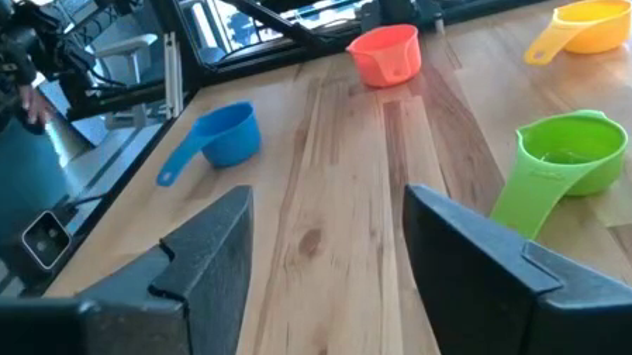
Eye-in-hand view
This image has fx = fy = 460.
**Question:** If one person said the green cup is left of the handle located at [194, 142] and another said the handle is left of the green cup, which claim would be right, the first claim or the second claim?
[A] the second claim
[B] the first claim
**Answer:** A

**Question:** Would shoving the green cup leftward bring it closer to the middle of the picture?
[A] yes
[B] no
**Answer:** A

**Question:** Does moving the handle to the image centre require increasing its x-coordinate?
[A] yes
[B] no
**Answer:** A

